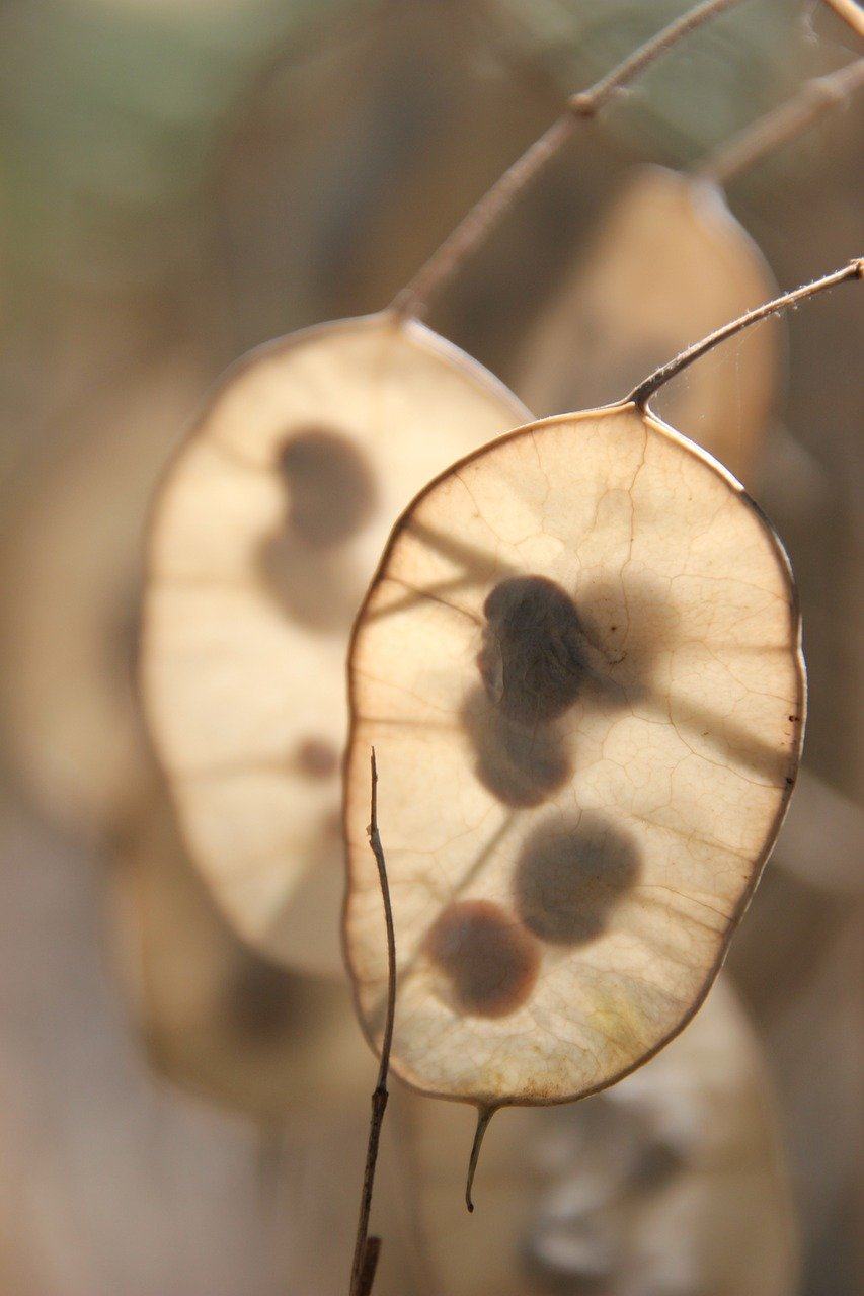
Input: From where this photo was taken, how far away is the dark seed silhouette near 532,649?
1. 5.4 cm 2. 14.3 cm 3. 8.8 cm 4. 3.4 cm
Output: 3
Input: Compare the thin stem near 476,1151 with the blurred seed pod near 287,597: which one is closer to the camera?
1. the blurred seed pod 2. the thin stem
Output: 2
